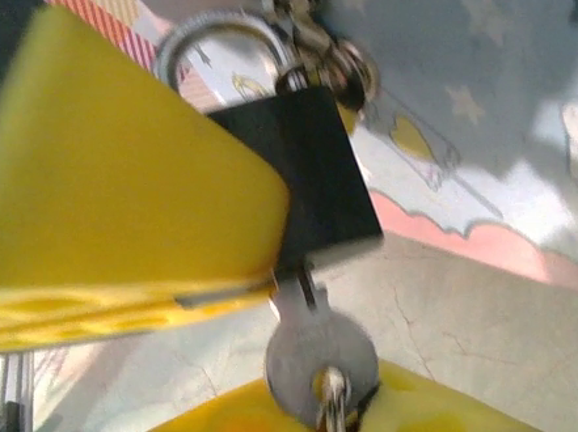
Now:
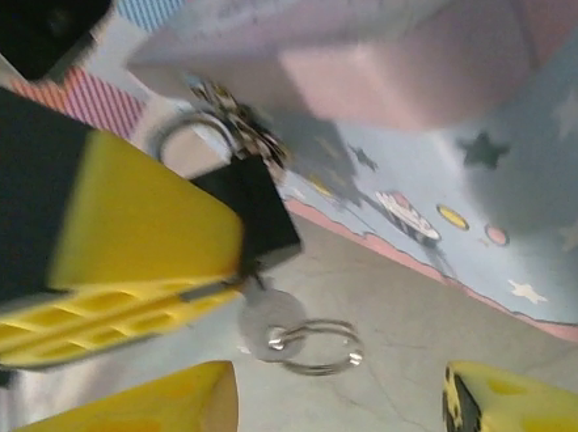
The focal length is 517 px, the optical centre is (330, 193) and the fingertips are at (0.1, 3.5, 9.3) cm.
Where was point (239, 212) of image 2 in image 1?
[285, 176]
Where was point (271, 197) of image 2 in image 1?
[342, 155]
